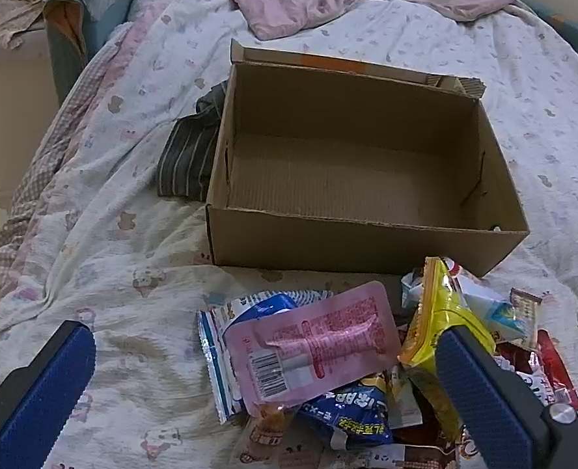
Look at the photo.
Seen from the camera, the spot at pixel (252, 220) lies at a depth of 11.8 in.
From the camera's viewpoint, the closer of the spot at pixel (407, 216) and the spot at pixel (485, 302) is the spot at pixel (485, 302).
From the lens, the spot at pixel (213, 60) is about 26.3 in away.
